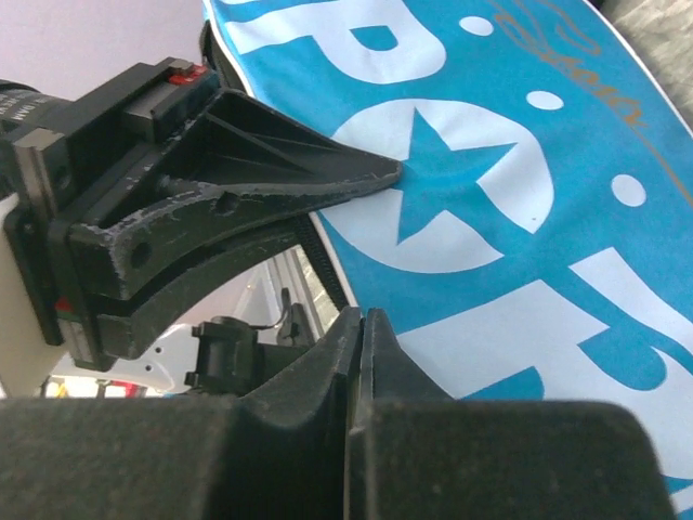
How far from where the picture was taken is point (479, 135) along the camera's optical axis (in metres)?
0.206

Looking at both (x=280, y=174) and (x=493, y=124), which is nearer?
(x=280, y=174)

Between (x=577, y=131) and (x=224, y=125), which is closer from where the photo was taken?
(x=224, y=125)

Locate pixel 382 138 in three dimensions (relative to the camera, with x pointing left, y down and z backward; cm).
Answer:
(-1.6, -5.3, -20.2)

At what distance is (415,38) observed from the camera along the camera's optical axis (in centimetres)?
24.0

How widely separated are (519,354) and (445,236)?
52mm

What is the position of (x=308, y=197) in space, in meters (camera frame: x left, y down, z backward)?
(0.014, -0.023, -0.172)

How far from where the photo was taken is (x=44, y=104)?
0.498 feet

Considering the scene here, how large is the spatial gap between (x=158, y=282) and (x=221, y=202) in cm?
3.0

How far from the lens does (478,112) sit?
0.215 meters

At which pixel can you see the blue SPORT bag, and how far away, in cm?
[565,217], 18.5 cm

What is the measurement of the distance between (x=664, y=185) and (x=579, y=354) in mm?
102

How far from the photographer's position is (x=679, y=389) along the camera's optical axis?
15.1cm

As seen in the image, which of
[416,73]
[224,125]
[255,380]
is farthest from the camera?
[255,380]

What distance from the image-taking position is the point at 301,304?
0.635m

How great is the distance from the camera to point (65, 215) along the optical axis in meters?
0.120

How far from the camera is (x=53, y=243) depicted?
11.8 cm

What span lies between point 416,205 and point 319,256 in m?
0.044
